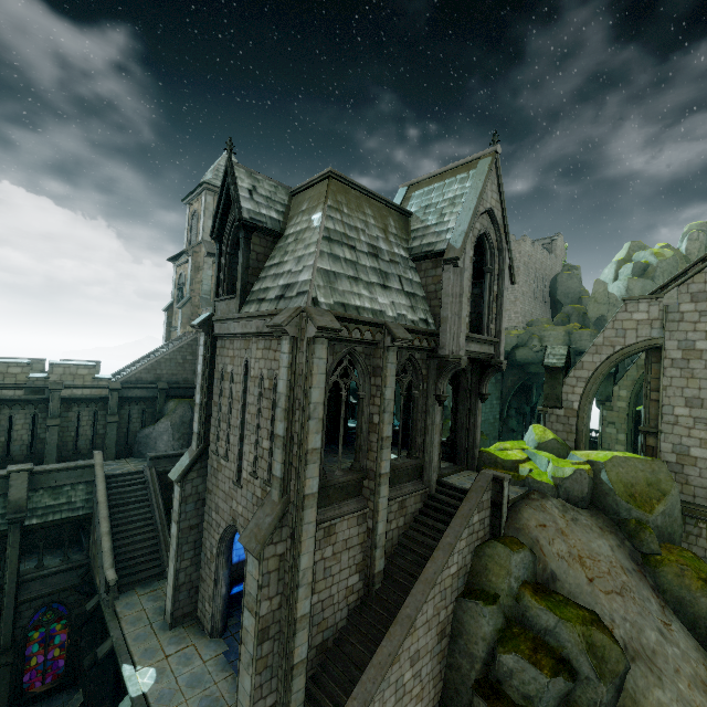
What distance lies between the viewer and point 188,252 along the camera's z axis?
30156mm

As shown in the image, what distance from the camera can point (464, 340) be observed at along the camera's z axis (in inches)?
573

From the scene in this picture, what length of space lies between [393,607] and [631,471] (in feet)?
37.8

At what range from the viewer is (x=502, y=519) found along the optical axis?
13336mm

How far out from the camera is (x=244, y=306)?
1345 cm

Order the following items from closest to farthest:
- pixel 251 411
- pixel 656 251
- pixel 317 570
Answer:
1. pixel 317 570
2. pixel 251 411
3. pixel 656 251

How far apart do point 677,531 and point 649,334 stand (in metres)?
8.55

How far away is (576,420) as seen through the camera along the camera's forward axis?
18.7m

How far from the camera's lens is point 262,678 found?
384 inches

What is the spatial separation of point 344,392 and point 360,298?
329 centimetres

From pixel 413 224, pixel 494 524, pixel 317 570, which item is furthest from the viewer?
pixel 413 224

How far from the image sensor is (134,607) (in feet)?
50.7

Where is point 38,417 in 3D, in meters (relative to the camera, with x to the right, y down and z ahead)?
(-18.28, 3.68, 20.48)

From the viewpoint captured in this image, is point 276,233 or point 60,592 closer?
point 276,233

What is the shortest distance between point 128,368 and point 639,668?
30.4 m

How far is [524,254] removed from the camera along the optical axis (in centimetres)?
4541

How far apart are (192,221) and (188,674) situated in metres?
33.0

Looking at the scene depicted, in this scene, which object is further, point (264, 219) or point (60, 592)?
point (60, 592)

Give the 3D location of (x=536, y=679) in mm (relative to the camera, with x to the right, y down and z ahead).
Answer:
(5249, 9371, 10148)

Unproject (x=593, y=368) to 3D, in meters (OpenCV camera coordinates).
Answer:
(12.38, 0.77, 18.22)

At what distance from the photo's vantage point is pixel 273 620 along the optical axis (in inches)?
392

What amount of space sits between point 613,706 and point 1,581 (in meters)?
24.6

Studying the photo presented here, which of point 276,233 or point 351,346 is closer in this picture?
point 351,346
